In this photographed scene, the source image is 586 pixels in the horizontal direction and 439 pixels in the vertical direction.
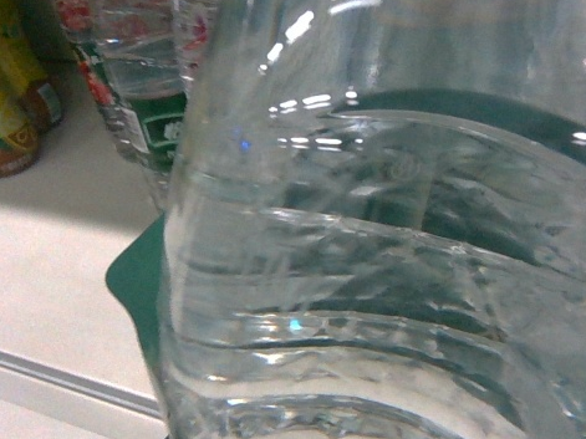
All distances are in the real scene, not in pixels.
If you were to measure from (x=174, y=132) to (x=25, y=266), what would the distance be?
0.163m

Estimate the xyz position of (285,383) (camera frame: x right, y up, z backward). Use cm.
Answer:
(-0.1, -3.4, -10.2)

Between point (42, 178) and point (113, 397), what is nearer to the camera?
point (113, 397)

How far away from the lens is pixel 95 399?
292mm

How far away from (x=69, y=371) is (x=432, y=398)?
10.47 inches

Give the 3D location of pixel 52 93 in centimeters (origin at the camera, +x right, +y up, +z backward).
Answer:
(-23.8, 12.5, -50.6)

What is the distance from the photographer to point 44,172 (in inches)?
18.33

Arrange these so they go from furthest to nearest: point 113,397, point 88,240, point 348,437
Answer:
1. point 88,240
2. point 113,397
3. point 348,437

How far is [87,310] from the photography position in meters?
0.336

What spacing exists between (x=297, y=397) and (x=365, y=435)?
15 mm

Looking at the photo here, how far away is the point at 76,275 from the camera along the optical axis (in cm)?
36.3

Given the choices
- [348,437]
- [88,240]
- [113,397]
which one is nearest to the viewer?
[348,437]

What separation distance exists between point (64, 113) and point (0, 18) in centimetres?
12.1

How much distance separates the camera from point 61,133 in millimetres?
514

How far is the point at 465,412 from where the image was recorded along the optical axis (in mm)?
88

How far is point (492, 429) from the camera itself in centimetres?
8.2

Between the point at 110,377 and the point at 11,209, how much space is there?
0.210 metres

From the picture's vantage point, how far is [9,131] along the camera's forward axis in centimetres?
44.3

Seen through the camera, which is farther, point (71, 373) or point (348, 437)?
point (71, 373)

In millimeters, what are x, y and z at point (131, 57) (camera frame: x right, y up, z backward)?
(-93, 93, -290)

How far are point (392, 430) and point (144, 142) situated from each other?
0.272 m

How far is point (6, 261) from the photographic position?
1.251ft

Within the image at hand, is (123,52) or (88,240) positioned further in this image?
(88,240)
